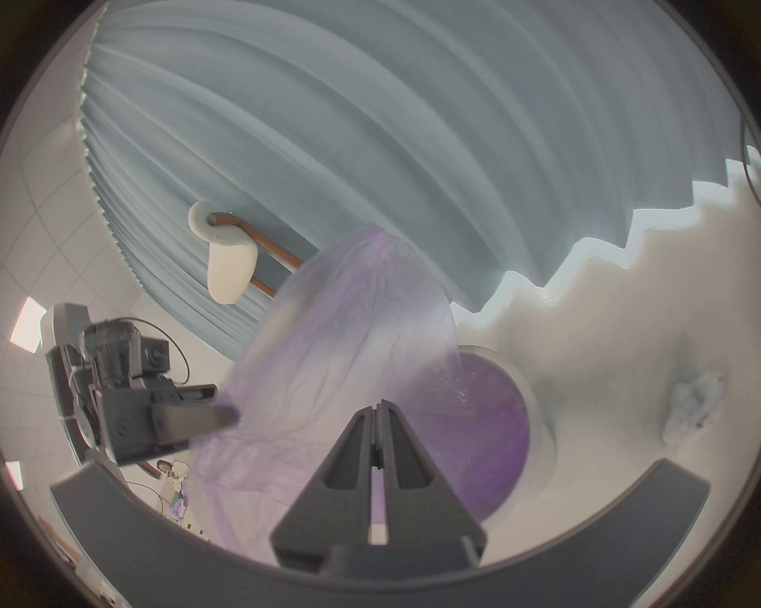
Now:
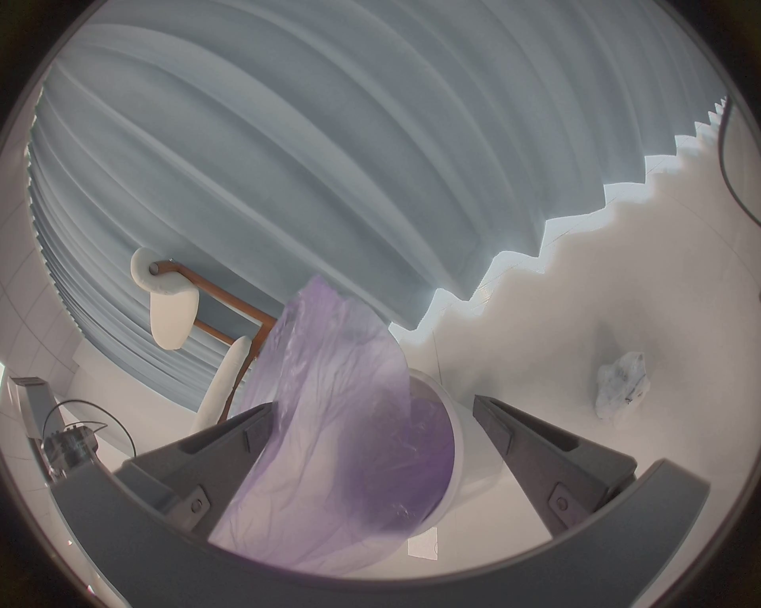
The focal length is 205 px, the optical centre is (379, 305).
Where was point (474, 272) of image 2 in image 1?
[553, 255]
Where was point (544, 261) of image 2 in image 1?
[629, 255]
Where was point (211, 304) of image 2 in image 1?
[270, 264]
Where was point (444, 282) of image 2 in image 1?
[519, 262]
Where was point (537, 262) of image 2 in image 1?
[622, 254]
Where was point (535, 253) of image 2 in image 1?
[622, 244]
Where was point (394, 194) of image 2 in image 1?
[476, 154]
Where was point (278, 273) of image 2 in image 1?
[340, 235]
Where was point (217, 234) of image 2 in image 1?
[280, 191]
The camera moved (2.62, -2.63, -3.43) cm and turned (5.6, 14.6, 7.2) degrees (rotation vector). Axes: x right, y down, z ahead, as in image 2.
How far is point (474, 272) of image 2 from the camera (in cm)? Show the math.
Same point in image 1: (553, 255)
Lens distortion: too large to triangulate
Depth by eye ≈ 49.7 cm
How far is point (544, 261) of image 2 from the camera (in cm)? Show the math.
Same point in image 1: (629, 255)
Lens distortion: too large to triangulate
Depth by eye ≈ 39.6 cm
